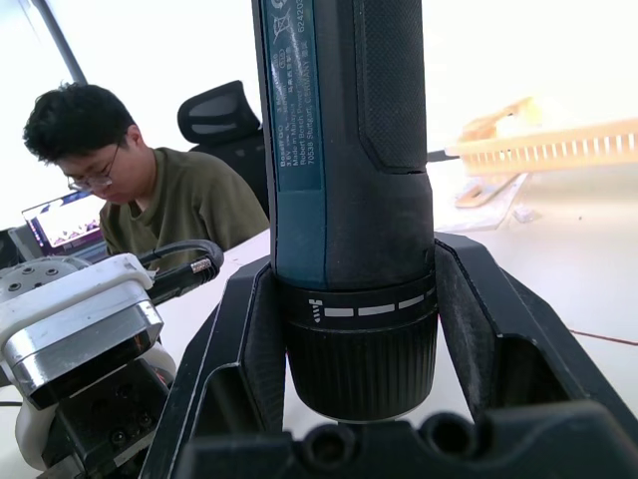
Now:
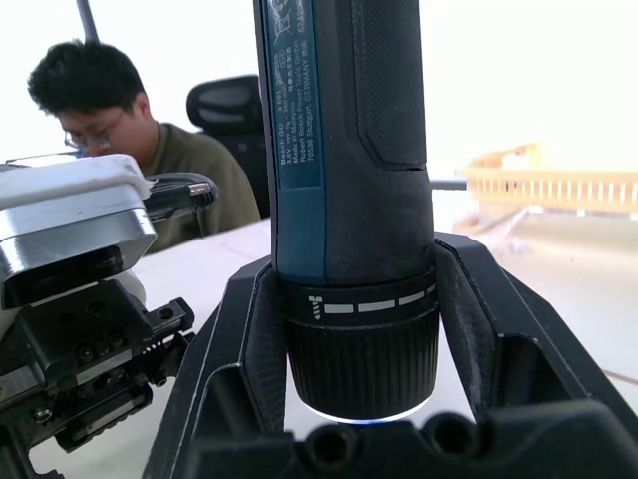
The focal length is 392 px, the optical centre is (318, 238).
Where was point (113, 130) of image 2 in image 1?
[112, 166]
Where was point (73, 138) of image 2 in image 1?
[75, 181]
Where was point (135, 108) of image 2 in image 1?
[128, 141]
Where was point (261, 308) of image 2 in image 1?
on the gripper
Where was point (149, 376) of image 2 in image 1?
hidden
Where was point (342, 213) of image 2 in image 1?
moved
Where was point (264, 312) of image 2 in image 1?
on the gripper
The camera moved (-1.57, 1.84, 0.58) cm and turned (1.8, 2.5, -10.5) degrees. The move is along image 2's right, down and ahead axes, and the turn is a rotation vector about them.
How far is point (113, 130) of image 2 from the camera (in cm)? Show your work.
In image 1: (112, 166)
Lens distortion: small
Without the rotation = (112, 166) rotated by (-1.8, -2.5, 10.5) degrees = (107, 139)
Parallax in y = 139 - 130 = 9 px, too small to triangulate
Depth ≈ 89.2 cm
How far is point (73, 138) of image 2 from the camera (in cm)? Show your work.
In image 1: (75, 181)
Lens distortion: small
Without the rotation = (75, 181) rotated by (-1.8, -2.5, 10.5) degrees = (66, 146)
Parallax in y = 146 - 138 = 8 px, too small to triangulate
Depth ≈ 89.6 cm
